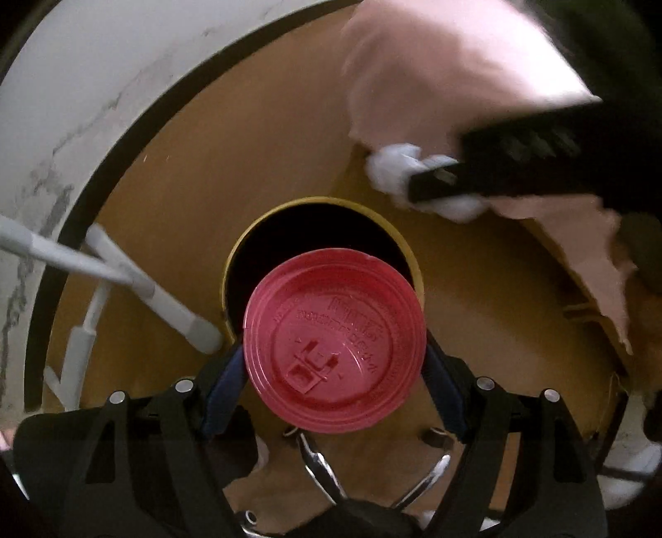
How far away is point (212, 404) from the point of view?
0.208 ft

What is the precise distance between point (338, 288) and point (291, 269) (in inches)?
0.74

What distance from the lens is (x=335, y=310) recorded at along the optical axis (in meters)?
0.094

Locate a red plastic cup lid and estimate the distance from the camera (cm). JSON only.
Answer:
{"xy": [334, 343], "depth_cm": 9.0}

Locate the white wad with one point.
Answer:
[393,165]

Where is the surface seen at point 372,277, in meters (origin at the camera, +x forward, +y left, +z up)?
(0.093, -0.015, -0.003)

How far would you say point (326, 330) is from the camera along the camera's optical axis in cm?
9.2

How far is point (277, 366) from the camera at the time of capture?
8.7 centimetres

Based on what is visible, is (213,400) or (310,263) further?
(310,263)

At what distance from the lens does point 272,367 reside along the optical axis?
8.7cm

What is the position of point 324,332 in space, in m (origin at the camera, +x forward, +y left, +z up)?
(0.092, 0.003, -0.022)

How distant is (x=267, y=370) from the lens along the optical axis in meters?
0.085

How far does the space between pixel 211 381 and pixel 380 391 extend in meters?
0.059

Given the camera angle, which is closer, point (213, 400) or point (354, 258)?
point (213, 400)

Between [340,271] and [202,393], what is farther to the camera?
[340,271]

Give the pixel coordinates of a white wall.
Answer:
(62, 103)

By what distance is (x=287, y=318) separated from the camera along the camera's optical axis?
9.3 cm

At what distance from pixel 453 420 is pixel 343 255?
7.0 centimetres

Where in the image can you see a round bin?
(248, 240)

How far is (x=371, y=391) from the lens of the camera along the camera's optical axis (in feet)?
0.278

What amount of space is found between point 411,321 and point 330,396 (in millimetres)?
41
